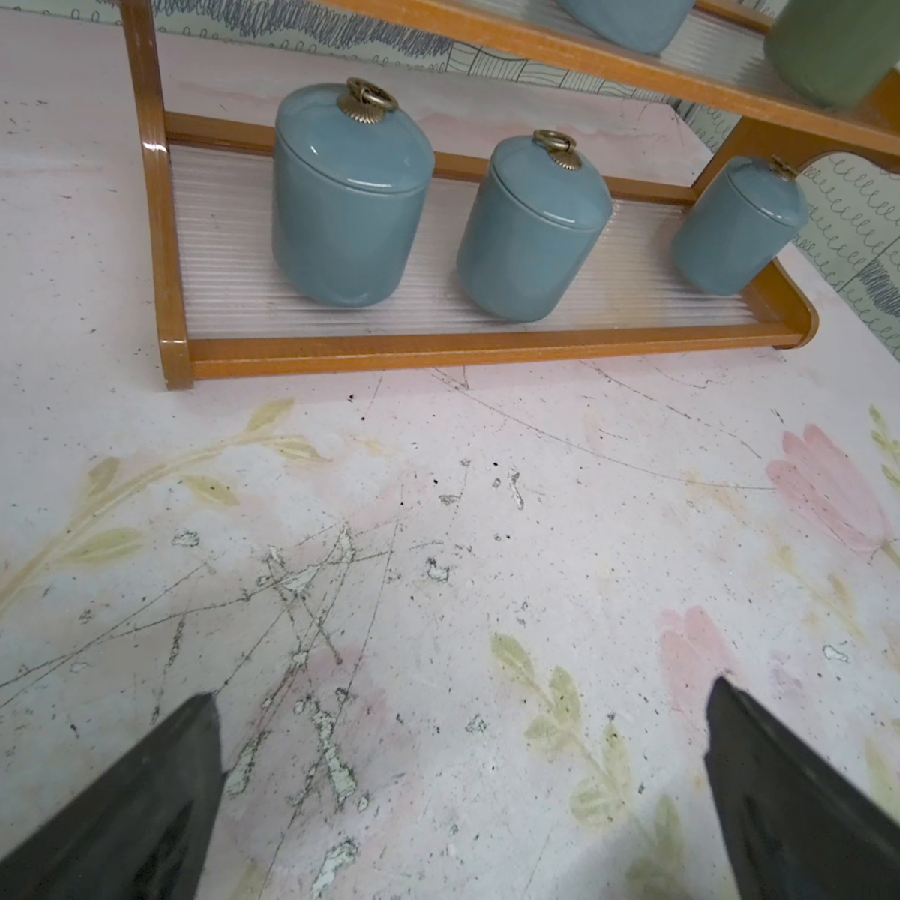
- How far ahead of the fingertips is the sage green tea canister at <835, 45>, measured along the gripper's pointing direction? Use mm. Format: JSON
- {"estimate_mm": 297}
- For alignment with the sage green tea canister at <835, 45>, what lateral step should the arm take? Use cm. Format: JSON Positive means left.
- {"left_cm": -21.5}
